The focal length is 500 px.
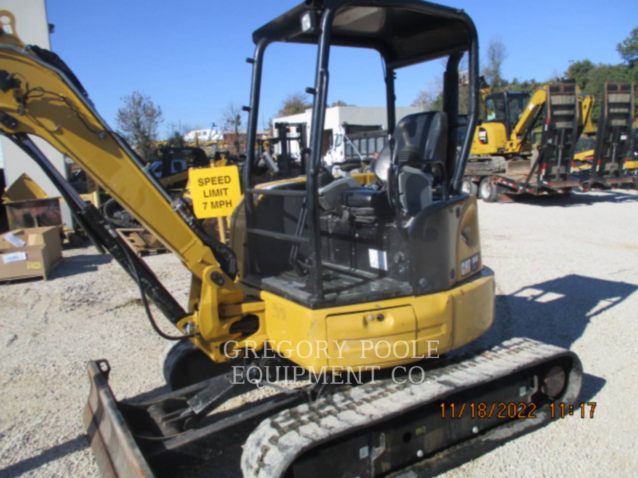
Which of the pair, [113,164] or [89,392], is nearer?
[113,164]

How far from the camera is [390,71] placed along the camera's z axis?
4.12 metres

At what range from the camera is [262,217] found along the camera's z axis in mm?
3652

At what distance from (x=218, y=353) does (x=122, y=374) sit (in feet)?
5.48

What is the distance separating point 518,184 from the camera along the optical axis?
14820 millimetres

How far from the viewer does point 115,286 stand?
732 cm

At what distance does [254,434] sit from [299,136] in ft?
34.5

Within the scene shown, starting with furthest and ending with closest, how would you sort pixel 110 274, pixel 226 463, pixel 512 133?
pixel 512 133, pixel 110 274, pixel 226 463

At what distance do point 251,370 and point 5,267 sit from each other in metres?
6.10

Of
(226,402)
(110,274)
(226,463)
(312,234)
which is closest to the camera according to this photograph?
(312,234)

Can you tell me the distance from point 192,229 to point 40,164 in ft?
2.94

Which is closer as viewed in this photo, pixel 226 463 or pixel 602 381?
pixel 226 463

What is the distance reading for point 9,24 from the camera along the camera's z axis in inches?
105

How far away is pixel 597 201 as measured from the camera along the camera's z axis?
15227 mm

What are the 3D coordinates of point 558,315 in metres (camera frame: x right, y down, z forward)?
(2.65, 0.85, 5.58)

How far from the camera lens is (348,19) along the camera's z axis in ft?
11.2

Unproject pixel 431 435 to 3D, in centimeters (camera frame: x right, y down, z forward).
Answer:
(67, 118, 301)

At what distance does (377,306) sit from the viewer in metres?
2.89

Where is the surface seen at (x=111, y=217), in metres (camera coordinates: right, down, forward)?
(-4.39, -0.45, 10.67)

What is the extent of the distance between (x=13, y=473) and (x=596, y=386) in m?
4.19

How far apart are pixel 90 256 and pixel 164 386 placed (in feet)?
20.1

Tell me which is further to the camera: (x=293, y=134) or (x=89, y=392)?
(x=293, y=134)

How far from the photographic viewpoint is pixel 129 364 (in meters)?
4.64
